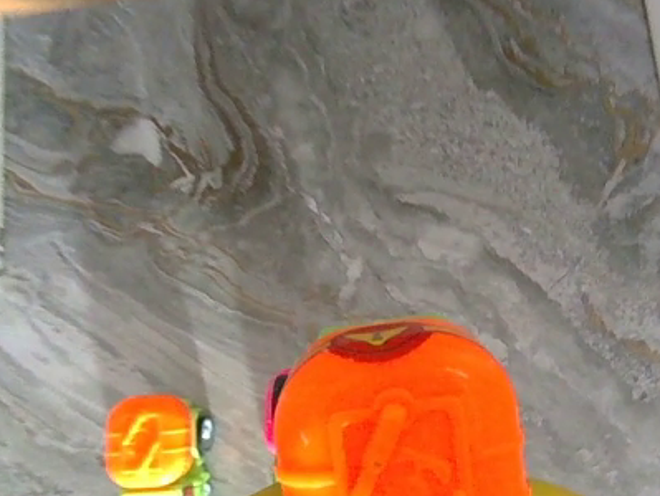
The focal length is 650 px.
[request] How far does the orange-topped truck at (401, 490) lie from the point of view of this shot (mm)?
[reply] 61 mm
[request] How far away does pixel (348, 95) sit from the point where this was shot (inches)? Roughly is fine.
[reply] 11 in
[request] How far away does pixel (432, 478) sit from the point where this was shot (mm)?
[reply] 61 mm
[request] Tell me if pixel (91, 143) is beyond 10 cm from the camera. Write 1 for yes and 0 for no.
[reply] 1
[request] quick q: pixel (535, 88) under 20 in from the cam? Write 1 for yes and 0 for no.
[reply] 1
